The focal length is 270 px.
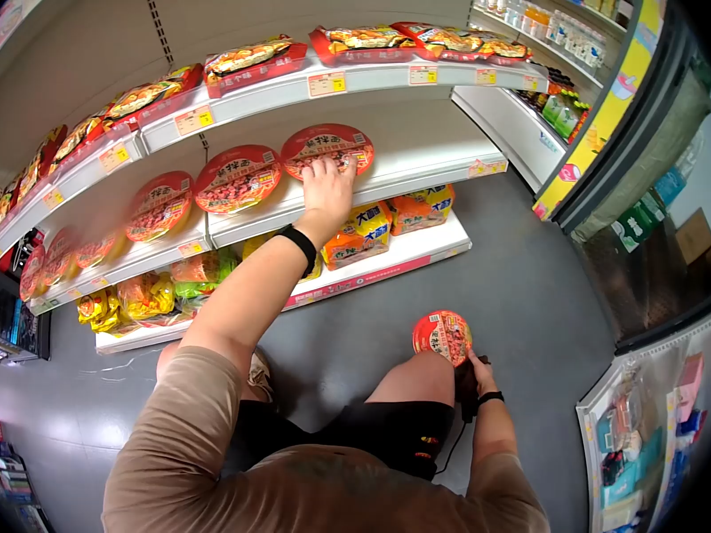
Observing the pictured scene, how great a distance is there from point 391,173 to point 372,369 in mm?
608

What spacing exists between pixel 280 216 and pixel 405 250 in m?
0.503

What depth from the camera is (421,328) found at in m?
0.818

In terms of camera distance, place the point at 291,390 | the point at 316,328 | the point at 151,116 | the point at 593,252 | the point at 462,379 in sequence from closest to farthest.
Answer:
the point at 151,116
the point at 462,379
the point at 291,390
the point at 316,328
the point at 593,252

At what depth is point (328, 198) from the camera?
43.1cm

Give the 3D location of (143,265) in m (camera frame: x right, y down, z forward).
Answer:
(-0.463, 0.004, 0.468)

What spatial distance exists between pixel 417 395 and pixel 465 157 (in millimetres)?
565

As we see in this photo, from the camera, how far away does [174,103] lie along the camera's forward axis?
0.246m

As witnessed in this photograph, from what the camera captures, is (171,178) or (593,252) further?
(593,252)

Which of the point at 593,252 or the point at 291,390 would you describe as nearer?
the point at 291,390

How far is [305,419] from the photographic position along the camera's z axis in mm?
744

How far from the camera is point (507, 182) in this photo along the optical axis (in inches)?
49.72

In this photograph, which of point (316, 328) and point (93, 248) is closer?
point (93, 248)

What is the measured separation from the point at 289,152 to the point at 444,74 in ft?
1.113

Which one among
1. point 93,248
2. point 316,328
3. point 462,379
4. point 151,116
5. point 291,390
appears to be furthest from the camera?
point 316,328

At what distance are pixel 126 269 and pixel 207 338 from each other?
16.42 inches

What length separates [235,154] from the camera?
51.3 centimetres

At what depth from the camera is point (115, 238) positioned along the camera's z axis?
1.377 feet

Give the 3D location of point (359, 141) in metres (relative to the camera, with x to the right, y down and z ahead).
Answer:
(0.011, -0.262, 0.533)

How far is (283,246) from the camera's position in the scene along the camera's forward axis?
14.10 inches

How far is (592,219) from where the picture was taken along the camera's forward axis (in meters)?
1.004

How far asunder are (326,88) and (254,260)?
0.821 feet

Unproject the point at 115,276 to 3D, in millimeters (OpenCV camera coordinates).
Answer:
(-552, 31, 451)
